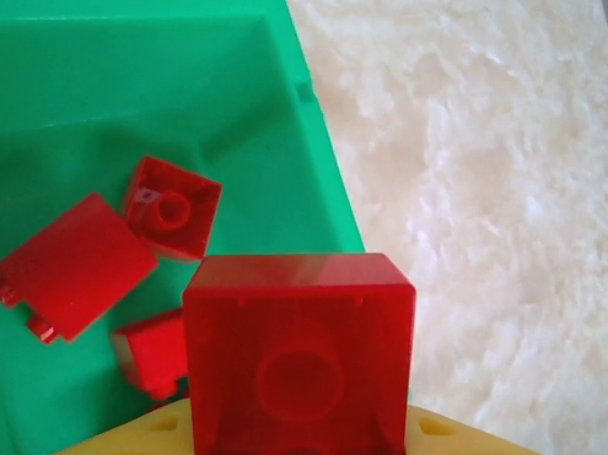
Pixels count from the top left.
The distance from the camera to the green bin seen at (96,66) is 150mm.
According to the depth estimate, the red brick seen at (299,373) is 64mm from the camera.
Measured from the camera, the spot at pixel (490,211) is 319mm away.
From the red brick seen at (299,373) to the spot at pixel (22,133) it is 160mm.
